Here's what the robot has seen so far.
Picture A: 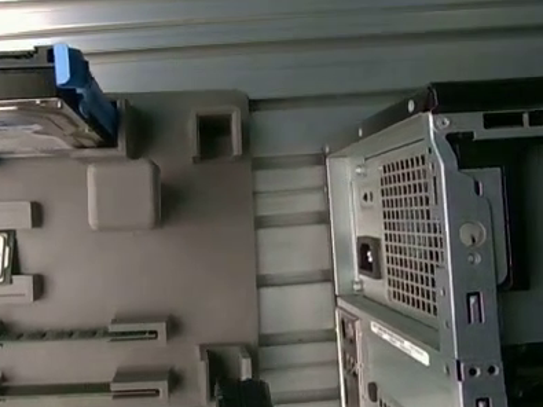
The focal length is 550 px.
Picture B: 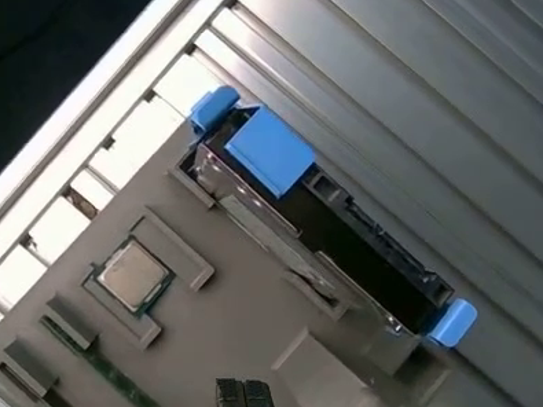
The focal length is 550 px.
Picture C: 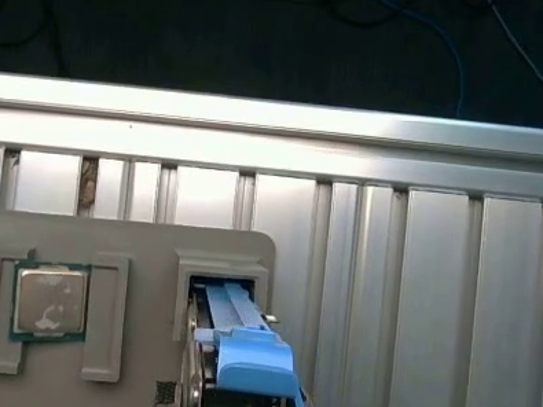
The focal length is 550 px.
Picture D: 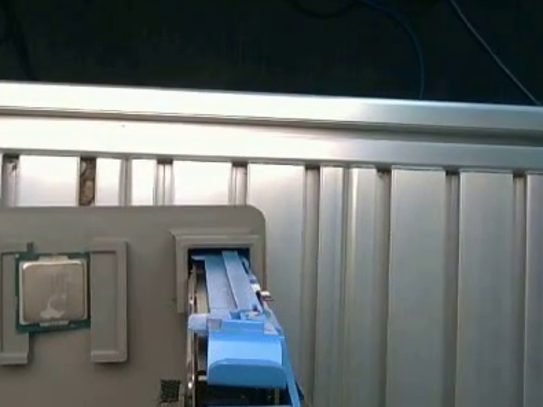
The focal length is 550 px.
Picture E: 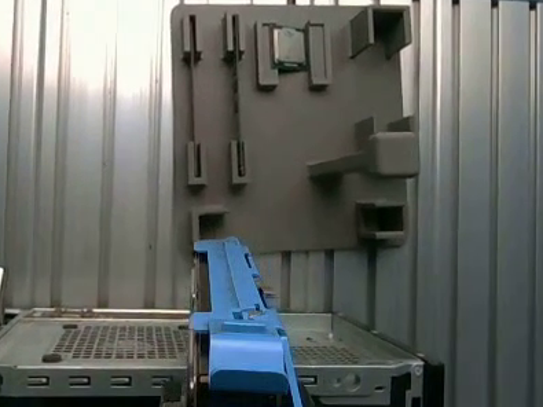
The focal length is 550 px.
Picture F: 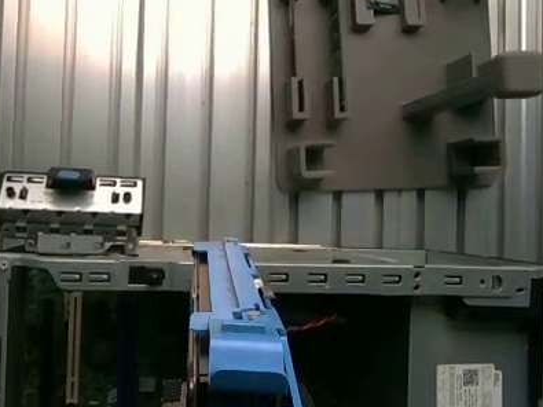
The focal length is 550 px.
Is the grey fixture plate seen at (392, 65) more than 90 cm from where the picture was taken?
no
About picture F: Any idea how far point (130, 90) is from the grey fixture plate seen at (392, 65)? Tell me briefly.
I'd say 23.6 cm.
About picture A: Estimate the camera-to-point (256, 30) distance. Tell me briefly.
It's 37.4 cm away.
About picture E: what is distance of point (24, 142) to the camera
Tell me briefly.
Around 43.7 cm.
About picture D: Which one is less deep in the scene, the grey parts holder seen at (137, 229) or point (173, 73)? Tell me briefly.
The nearer one is the grey parts holder seen at (137, 229).
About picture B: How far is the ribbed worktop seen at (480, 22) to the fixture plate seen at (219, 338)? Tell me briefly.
It's about 26.3 cm.
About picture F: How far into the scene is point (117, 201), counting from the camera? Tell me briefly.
Roughly 32.5 cm.
